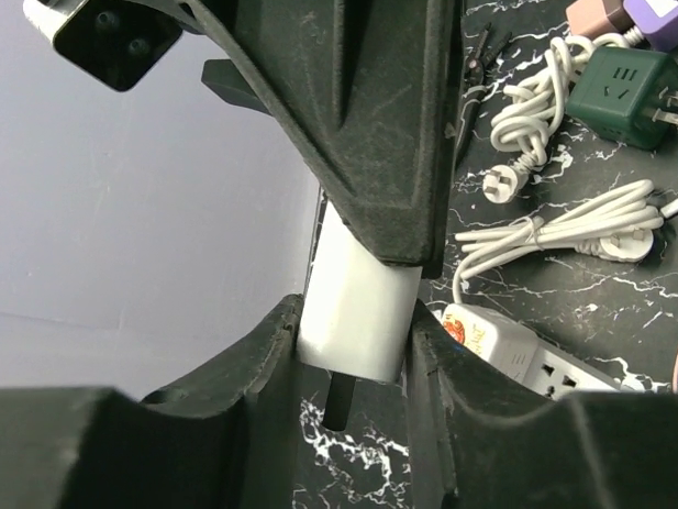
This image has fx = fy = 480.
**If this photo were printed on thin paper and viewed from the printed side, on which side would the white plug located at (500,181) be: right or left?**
right

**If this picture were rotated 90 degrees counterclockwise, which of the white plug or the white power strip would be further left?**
the white plug

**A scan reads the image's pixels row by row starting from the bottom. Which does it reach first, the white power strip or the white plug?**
the white power strip

